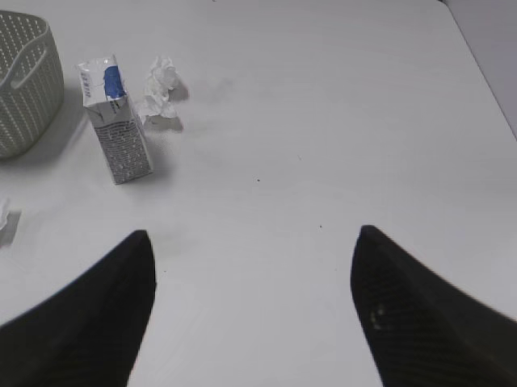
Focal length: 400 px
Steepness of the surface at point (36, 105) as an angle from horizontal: 80°
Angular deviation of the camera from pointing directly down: 36°
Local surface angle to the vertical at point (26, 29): 9°
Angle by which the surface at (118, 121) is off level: 89°
